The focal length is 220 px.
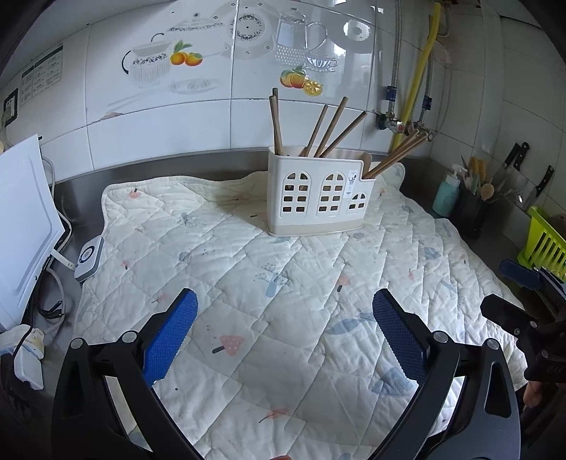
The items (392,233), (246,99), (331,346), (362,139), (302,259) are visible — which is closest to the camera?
(331,346)

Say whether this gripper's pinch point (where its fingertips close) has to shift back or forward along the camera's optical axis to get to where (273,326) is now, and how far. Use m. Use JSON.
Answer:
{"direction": "forward", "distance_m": 0.105}

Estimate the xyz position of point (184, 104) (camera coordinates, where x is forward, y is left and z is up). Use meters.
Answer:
(0.346, 0.197, 0.244)

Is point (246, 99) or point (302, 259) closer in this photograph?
point (302, 259)

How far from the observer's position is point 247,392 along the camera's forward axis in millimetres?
166

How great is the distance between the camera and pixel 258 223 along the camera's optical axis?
406mm

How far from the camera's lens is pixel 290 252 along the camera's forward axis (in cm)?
34.7

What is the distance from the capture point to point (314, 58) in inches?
14.24

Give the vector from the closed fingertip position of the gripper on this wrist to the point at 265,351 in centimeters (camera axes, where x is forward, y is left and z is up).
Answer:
(7.7, 2.0, -9.7)

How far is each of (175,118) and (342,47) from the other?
40.0 centimetres

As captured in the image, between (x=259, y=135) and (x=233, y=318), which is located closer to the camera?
(x=233, y=318)

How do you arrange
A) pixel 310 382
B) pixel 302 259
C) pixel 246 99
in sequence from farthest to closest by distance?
pixel 246 99 → pixel 302 259 → pixel 310 382

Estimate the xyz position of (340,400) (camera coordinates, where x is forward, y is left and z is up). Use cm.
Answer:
(16.2, -5.6, -17.2)

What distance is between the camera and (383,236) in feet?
1.325

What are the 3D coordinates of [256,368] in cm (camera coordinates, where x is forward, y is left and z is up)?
(19.0, 2.9, -14.4)

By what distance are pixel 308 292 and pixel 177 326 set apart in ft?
0.716

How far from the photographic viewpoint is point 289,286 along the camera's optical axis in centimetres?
28.7

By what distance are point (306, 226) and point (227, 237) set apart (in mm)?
138

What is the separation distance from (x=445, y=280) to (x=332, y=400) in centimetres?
28.5

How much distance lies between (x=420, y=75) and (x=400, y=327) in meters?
0.605

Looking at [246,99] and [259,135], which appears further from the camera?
[259,135]

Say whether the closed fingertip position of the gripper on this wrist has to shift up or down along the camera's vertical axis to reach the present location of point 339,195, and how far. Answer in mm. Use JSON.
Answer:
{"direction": "up", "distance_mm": 91}

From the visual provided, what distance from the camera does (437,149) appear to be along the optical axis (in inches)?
22.73

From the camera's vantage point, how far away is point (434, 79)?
0.449 metres

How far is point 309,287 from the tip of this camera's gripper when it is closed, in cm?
16.9

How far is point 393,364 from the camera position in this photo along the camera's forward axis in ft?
0.627

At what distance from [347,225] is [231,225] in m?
0.219
